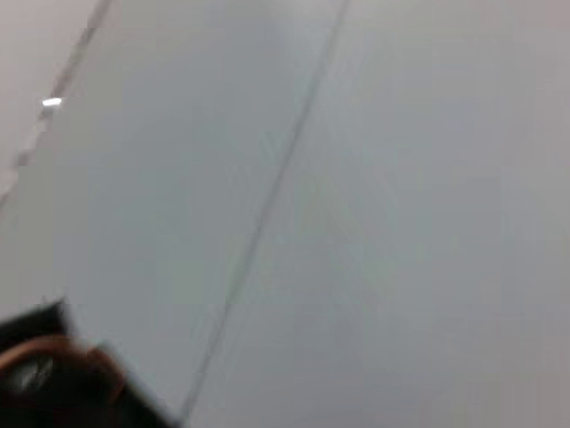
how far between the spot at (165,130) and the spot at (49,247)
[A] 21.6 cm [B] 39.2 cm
[A]
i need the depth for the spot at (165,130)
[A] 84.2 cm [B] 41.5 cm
[A]
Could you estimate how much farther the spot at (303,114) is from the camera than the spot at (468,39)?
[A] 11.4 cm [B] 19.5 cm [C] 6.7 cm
[A]
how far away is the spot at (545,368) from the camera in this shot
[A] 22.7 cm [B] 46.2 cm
[B]
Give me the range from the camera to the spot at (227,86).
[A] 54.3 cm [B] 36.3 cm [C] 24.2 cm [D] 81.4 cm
[D]
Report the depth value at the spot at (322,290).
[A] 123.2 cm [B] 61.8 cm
[B]
